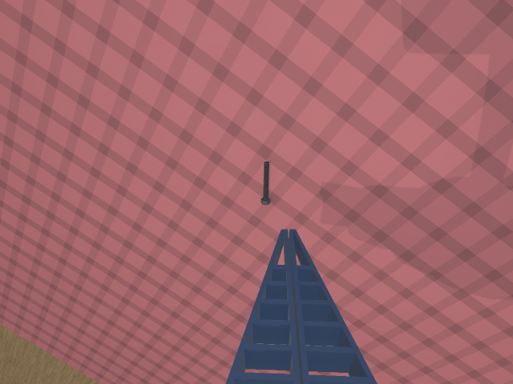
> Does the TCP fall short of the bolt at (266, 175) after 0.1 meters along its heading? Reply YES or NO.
NO
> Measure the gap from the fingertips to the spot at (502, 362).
About 0.240 meters.
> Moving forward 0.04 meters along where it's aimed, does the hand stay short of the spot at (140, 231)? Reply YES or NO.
YES
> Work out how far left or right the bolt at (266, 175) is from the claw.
Something like 0.012 meters left.
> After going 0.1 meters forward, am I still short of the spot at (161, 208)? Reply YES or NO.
NO
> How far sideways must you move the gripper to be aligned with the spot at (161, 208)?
Approximately 0.101 meters left.
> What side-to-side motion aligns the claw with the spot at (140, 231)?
From here, 0.126 meters left.
